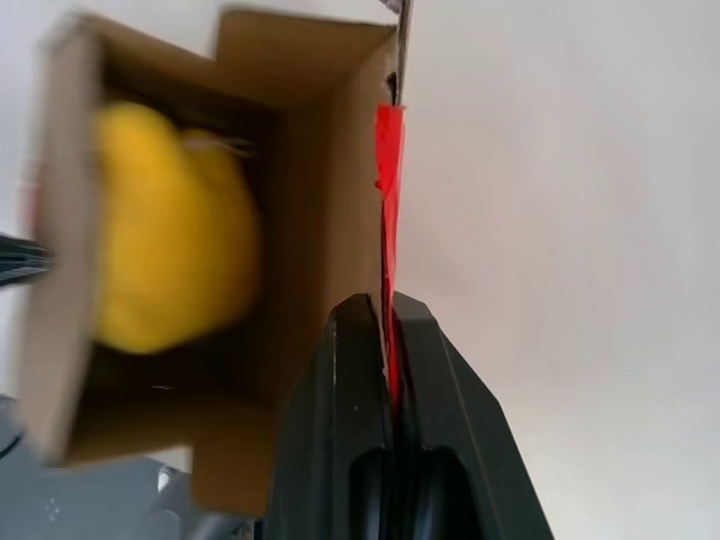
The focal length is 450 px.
Is the spot at (x=401, y=327) in excess of 0.032 m from the lens?
Answer:
Yes
From the camera, how far is the spot at (x=329, y=361)? [m]
Answer:
0.066
is the spot at (x=344, y=311) further away than 0.047 m from cam
Answer:
Yes
